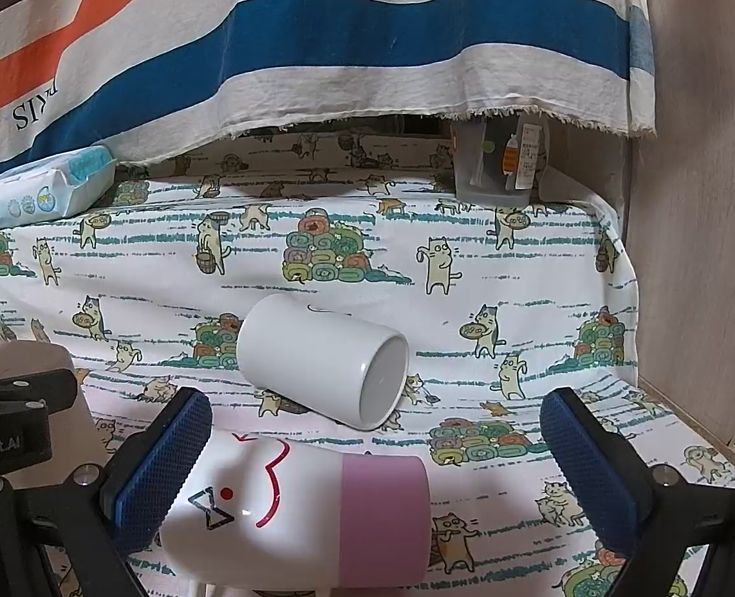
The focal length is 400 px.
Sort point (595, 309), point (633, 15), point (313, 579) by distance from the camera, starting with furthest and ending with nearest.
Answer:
point (595, 309), point (633, 15), point (313, 579)

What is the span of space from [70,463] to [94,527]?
16.0cm

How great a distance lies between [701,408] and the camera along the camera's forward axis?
246mm

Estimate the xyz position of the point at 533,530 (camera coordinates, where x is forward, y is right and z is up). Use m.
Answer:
(0.184, 0.093, -0.135)

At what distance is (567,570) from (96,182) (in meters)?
0.53

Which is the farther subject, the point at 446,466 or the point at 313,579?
the point at 446,466

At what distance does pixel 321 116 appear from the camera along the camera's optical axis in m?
0.29

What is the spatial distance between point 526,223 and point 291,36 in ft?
0.86

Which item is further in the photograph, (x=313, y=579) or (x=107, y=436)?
(x=107, y=436)

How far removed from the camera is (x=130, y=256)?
0.32 m

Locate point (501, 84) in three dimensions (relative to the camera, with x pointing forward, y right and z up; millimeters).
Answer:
(243, 96, 153)

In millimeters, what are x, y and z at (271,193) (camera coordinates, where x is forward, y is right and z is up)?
(389, -99, 107)

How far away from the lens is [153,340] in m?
0.35

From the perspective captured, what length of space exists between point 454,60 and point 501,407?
0.31 meters

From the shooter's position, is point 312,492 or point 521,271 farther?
point 521,271

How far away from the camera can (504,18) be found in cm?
22.4

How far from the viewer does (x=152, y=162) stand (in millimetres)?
369

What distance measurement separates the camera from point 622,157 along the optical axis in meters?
0.34

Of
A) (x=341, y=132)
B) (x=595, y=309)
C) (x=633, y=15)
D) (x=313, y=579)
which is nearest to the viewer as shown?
(x=313, y=579)

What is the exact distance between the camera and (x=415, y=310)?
35.7cm

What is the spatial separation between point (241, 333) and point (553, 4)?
0.36 meters

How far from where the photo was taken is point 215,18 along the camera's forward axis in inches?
10.73

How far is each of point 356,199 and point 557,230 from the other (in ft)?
0.64
